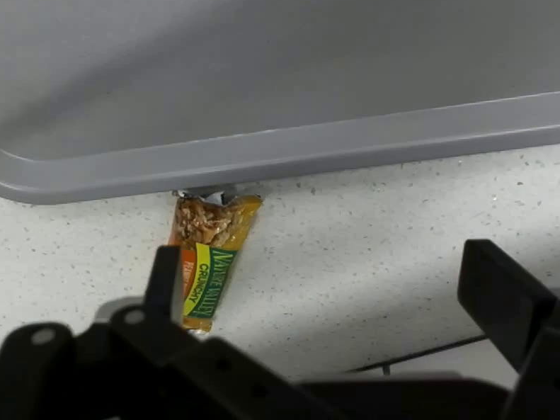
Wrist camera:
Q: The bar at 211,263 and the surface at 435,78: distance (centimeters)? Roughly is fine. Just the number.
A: 15
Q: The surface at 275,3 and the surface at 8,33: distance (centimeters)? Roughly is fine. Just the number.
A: 13
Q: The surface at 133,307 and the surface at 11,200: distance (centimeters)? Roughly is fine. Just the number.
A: 21
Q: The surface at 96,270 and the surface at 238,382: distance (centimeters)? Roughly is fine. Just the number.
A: 28
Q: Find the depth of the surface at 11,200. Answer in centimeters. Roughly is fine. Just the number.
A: 28
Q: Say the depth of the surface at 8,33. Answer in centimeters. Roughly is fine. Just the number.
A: 24
